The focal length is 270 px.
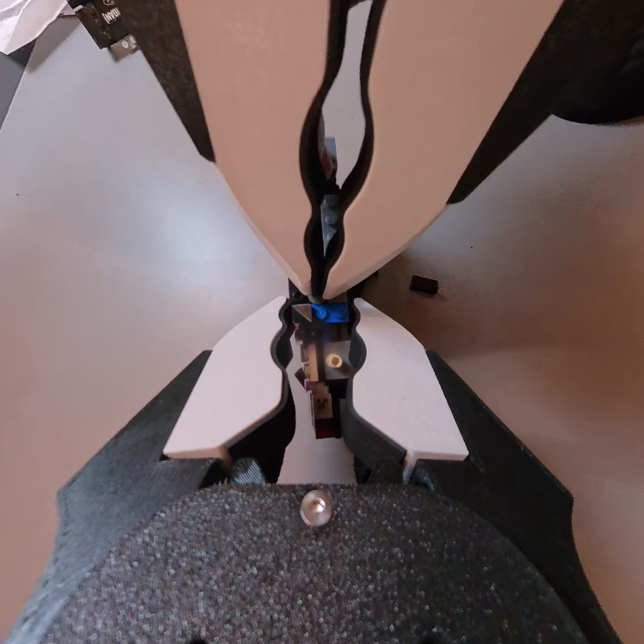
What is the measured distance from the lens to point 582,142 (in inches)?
7.15

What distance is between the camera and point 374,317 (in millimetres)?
110

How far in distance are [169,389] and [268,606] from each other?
0.186 ft

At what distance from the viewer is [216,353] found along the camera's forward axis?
9.1 centimetres

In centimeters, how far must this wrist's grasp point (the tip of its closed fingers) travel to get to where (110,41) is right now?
30.7

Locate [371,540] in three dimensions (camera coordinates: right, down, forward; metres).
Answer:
(0.008, 0.037, 0.045)

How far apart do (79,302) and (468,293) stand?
0.277 meters

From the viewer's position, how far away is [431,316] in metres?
0.173

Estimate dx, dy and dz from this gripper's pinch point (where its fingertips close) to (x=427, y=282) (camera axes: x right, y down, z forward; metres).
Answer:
(0.068, -0.016, 0.029)

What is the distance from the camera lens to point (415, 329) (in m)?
0.173

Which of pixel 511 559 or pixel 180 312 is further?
pixel 180 312

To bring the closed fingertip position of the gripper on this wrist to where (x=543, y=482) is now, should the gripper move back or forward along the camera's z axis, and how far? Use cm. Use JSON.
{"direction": "back", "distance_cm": 8.6}

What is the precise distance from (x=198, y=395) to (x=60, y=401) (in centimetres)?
19.2

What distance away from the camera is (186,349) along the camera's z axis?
18.7cm

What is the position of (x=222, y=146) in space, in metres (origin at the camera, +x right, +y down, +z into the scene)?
(-0.022, -0.040, 0.061)

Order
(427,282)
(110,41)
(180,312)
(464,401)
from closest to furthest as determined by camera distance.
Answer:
(464,401), (427,282), (180,312), (110,41)

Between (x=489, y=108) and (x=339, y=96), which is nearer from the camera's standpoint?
(x=489, y=108)

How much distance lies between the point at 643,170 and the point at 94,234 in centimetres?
38.8

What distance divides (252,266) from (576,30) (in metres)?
0.176

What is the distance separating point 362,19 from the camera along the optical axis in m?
0.221

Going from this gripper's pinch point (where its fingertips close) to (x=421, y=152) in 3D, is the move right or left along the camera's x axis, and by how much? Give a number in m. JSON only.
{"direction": "right", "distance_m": 0.022}

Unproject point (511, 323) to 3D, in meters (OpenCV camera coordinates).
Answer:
(0.117, 0.001, 0.167)

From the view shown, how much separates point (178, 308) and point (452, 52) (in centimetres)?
19.7

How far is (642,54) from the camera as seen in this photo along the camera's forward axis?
16.6 cm

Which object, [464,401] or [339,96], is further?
[339,96]

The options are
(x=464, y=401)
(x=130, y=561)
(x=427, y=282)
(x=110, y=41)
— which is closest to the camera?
(x=130, y=561)

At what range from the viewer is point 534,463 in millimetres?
61
